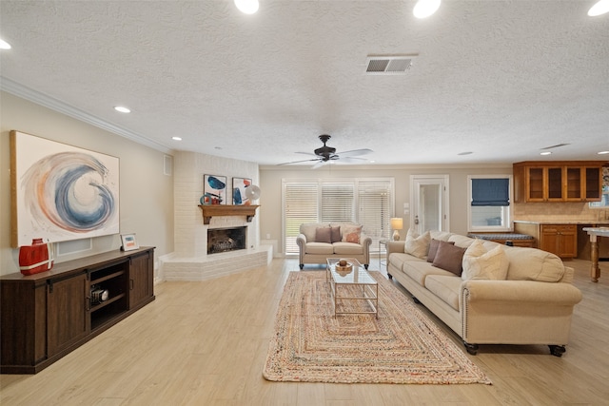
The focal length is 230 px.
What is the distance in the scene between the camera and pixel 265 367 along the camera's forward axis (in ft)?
6.55

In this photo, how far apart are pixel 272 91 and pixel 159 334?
284cm

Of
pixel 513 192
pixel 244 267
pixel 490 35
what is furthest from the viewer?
pixel 513 192

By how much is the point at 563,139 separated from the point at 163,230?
717 centimetres

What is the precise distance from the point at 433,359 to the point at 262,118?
310 cm

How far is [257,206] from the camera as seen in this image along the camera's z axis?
5566 mm

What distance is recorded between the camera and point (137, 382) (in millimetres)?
1864

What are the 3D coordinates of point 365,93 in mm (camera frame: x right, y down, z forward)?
(601, -1071, 2291)

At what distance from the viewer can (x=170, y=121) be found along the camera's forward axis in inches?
120

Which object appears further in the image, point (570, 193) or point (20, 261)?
point (570, 193)

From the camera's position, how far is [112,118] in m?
2.97

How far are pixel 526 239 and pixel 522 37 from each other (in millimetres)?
6137

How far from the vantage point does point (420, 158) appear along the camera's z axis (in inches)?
217

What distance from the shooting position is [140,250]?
329 cm

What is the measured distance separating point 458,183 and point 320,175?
376cm

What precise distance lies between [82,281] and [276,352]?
2100 millimetres

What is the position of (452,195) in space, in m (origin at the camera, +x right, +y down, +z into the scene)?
(4.02, -0.21, 6.36)

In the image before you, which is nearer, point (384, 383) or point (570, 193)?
point (384, 383)

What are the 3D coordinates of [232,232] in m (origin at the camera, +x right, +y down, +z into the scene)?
(-1.74, 0.71, 5.66)

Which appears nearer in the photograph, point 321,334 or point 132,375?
point 132,375

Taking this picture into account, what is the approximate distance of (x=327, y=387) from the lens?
180 cm

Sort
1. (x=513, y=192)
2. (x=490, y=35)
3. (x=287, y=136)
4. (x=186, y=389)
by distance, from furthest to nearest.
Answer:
(x=513, y=192) → (x=287, y=136) → (x=186, y=389) → (x=490, y=35)

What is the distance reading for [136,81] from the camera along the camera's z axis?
81.7 inches
